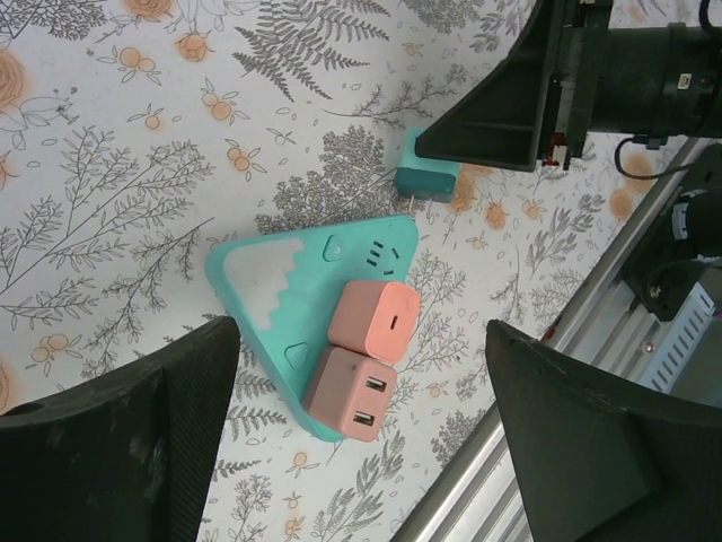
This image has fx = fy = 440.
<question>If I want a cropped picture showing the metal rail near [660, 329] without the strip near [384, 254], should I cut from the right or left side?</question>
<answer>Left.</answer>
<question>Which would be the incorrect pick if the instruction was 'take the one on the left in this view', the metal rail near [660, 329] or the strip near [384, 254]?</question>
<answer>The metal rail.</answer>
